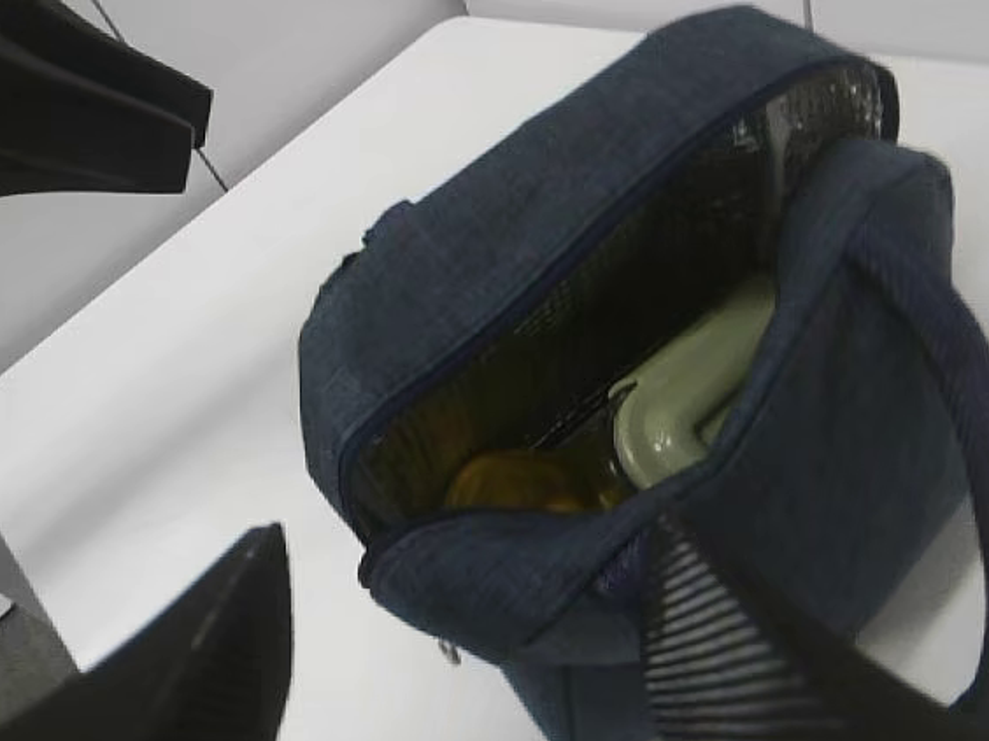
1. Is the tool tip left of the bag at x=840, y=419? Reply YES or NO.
YES
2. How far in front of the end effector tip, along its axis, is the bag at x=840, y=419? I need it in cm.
9.7 centimeters
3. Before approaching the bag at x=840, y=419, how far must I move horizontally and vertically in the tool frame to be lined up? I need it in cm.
right by 9.8 centimeters / down by 2.6 centimeters
